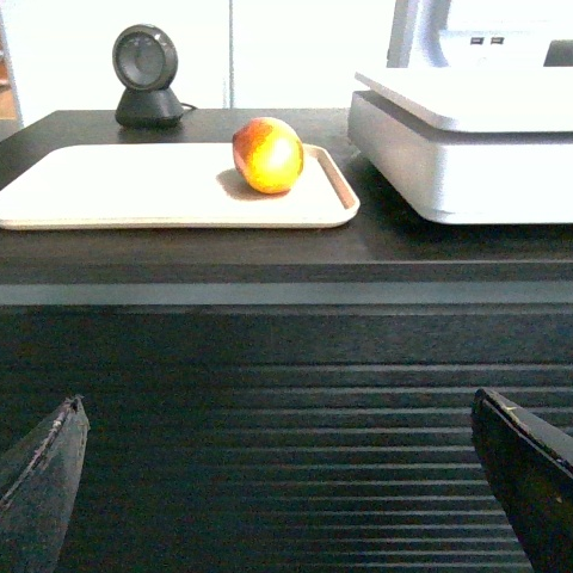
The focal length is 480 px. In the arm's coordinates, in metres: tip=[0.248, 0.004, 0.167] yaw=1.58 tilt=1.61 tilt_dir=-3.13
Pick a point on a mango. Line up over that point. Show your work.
Mango: pixel (269, 154)
Going straight down, the gripper lands: below the picture
Gap right in the picture ≈ 0.023 m
Gap up in the picture ≈ 0.337 m
Picture right, in the arm's axes = (cos(yaw), sin(yaw)) = (cos(1.58), sin(1.58)) = (-0.009, 1.000)
Picture up, in the arm's axes = (-sin(yaw), cos(yaw)) = (-1.000, -0.009)
Move = gap right × picture right + gap up × picture up = 0.023 × (-0.009, 1.000) + 0.337 × (-1.000, -0.009) = (-0.337, 0.020) m
Target = tip + move = (0.248, 0.004) + (-0.337, 0.020) = (-0.089, 0.024) m
Length of the move = √((-0.337)² + 0.020²) = 0.338 m
Already lined up (within 0.02 m)? 0.338 ≥ 0.02, so no
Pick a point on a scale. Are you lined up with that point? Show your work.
Scale: pixel (484, 173)
Going straight down, the gripper lands: below the picture
Gap right in the picture ≈ 0.157 m
Gap up in the picture ≈ 0.239 m
Picture right, in the arm's axes = (cos(yaw), sin(yaw)) = (cos(1.58), sin(1.58)) = (-0.009, 1.000)
Picture up, in the arm's axes = (-sin(yaw), cos(yaw)) = (-1.000, -0.009)
Move = gap right × picture right + gap up × picture up = 0.157 × (-0.009, 1.000) + 0.239 × (-1.000, -0.009) = (-0.240, 0.155) m
Target = tip + move = (0.248, 0.004) + (-0.240, 0.155) = (0.008, 0.159) m
Length of the move = √((-0.240)² + 0.155²) = 0.286 m
Lined up (within 0.02 m)? 0.286 ≥ 0.02, so no
